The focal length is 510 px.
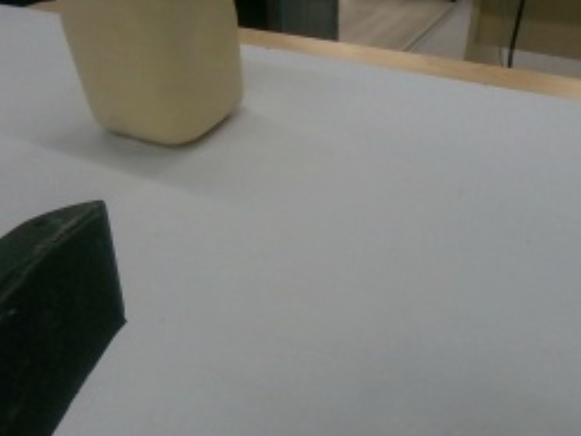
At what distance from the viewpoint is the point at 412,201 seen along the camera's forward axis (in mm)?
280

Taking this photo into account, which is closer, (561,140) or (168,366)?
(168,366)

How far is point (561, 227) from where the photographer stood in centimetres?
25.3

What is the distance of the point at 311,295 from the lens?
0.744 feet

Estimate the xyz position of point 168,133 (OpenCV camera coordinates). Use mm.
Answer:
(-75, -52, 327)

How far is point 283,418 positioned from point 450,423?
5.9 centimetres

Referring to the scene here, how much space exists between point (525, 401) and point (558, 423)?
0.01 meters

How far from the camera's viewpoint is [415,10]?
9.540 ft

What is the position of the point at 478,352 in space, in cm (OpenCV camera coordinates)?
(7.4, 5.3, 19.5)

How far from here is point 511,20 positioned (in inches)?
55.33

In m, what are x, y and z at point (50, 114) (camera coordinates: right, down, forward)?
(-0.173, -0.075, 0.390)

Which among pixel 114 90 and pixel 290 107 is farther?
pixel 290 107

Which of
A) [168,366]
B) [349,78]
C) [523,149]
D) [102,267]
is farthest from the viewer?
[349,78]

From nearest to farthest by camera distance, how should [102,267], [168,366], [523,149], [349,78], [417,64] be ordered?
[102,267] < [168,366] < [523,149] < [349,78] < [417,64]

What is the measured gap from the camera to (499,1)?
4.589ft

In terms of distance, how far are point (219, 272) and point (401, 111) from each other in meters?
0.20

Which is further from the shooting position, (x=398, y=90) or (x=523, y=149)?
(x=398, y=90)

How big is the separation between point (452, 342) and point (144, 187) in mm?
195

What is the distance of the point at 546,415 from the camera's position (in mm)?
170

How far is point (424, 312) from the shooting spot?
0.21 m

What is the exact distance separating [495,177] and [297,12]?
164.9 centimetres

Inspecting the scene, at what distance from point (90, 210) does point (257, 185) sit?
21.9 cm

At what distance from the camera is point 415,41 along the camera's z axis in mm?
2495
